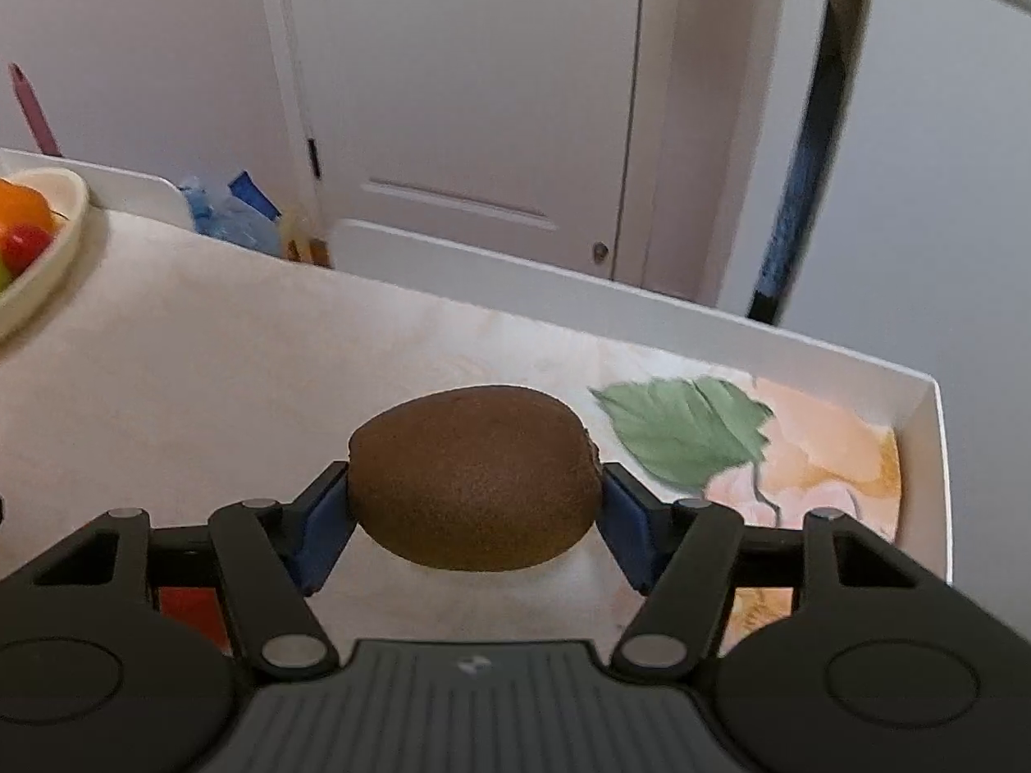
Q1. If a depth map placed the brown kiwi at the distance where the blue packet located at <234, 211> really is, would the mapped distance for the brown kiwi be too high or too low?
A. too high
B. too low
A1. A

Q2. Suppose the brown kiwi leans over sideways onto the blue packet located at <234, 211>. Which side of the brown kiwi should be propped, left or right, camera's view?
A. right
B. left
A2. B

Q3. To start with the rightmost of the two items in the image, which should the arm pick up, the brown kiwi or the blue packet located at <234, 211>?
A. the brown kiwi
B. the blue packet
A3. A

